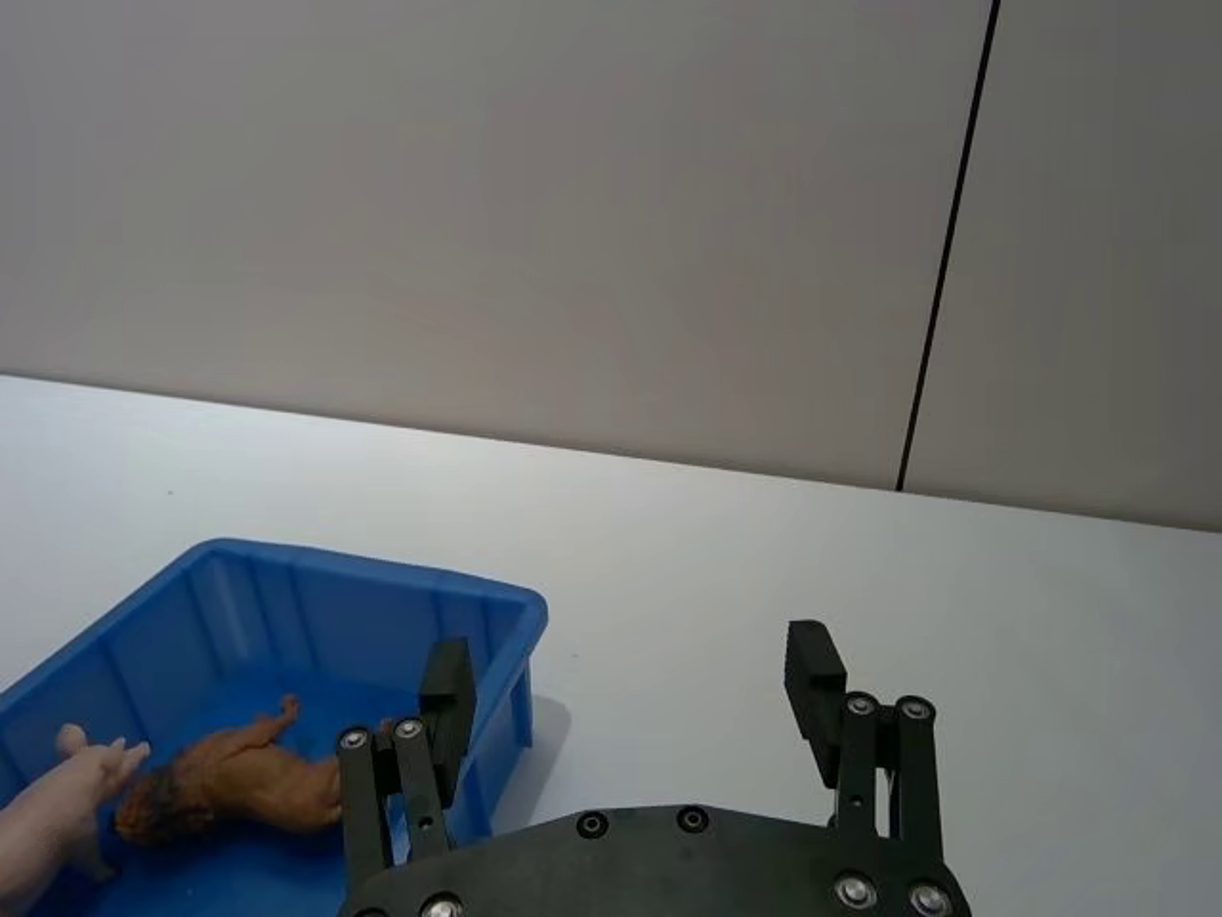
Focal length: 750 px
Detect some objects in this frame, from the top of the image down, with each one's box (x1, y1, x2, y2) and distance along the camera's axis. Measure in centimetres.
blue plastic bin: [0, 541, 546, 917]; 36.0 cm
brown lion figurine: [115, 695, 342, 846]; 28.8 cm
pink pig figurine: [0, 724, 151, 917]; 25.0 cm

